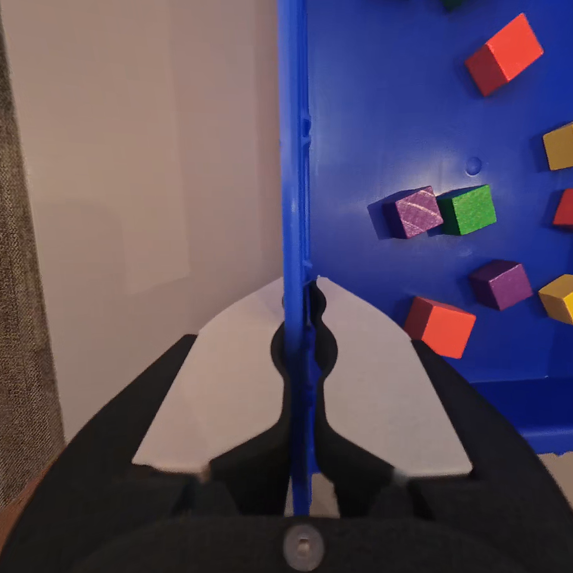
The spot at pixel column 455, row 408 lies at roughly 3 inches from the camera.
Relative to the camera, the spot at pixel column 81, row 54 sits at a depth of 7 inches.
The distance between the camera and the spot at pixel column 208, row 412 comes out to 3 inches.
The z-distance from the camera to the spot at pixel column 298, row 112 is 4 inches.
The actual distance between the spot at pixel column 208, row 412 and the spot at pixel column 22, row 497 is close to 20 inches.
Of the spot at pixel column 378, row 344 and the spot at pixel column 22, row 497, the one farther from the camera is the spot at pixel column 22, row 497.
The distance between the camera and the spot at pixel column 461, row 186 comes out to 7 inches.
